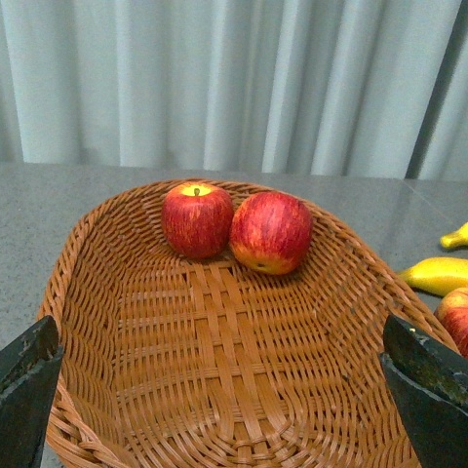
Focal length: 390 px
Question: Suppose the frame were flipped horizontally; would the dark red apple at column 197, row 210 then be leftward of the streaked apple at column 464, row 311?
Answer: no

Question: Which half of the picture (right or left) would you mask so that the banana at column 438, row 275 disappears?
Answer: right

